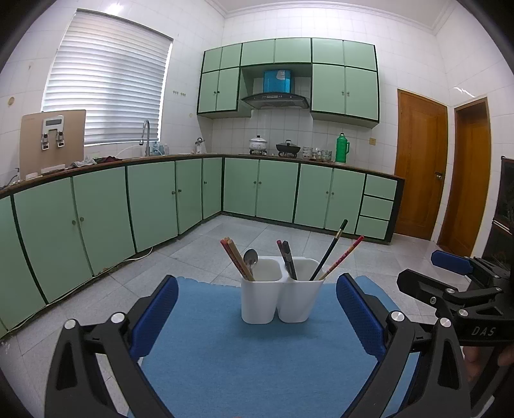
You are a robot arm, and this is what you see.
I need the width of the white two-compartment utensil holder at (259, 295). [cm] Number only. 6.8
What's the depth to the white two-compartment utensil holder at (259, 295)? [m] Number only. 0.319
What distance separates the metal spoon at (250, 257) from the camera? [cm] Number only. 36.0
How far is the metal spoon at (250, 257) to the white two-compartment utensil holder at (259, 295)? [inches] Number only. 2.9
